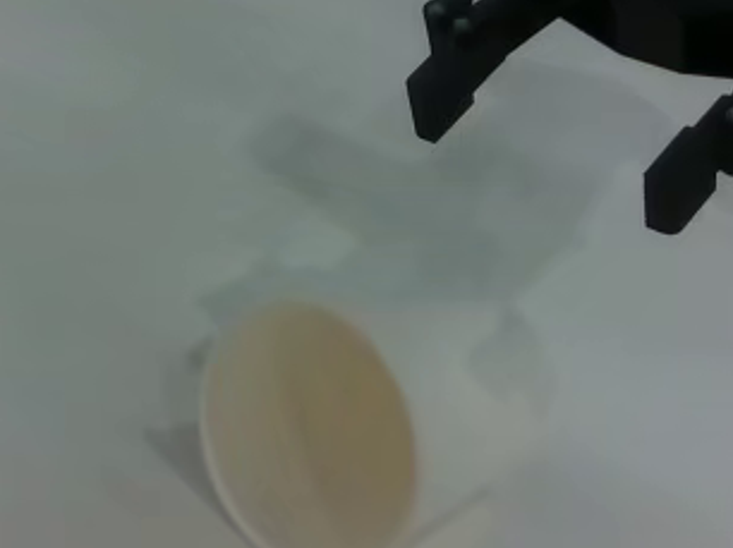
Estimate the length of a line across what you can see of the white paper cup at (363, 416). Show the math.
Real size ≈ 7.8 cm
Edge pixels: (287, 302), (434, 523)
Size in pixels = √((434 - 287)² + (523 - 302)²) = 265 px
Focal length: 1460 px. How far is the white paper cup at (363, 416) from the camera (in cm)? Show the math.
Depth = focal length · real size / size in pixels = 1460 · 7.8 / 265 = 43.0 cm
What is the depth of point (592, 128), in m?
0.66
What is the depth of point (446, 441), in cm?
44.6
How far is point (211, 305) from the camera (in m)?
0.47
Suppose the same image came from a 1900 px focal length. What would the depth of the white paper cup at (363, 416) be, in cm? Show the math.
Depth = focal length · real size / size in pixels = 1900 · 7.8 / 265 = 55.9 cm
